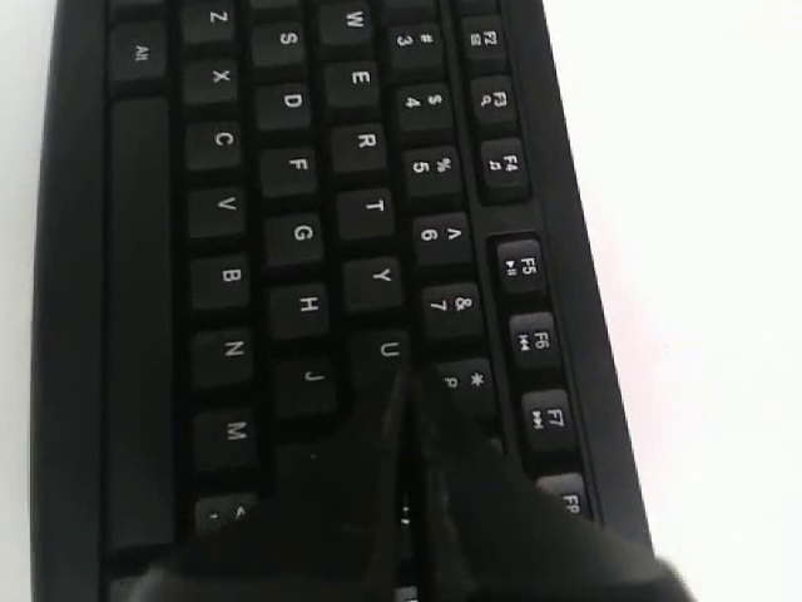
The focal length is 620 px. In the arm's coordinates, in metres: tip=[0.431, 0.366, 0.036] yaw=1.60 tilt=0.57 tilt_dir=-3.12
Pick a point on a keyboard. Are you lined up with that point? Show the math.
Keyboard: at (305, 197)
Where the gripper would land: (403, 443)
Gap right in the picture ≈ -0.026 m
Gap up in the picture ≈ 0.061 m
Picture right, in the arm's axes = (cos(yaw), sin(yaw)) = (cos(1.60), sin(1.60)) = (-0.029, 1.000)
Picture up, in the arm's axes = (-sin(yaw), cos(yaw)) = (-1.000, -0.029)
Move = gap right · picture right + gap up · picture up = -0.026 · (-0.029, 1.000) + 0.061 · (-1.000, -0.029) = (-0.060, -0.028) m
Goal = tip + move = (0.431, 0.366) + (-0.060, -0.028) = (0.371, 0.338) m
Length of the move = √((-0.060)² + (-0.028)²) = 0.066 m
Lined up (within 0.02 m)? 0.066 ≥ 0.02, so no
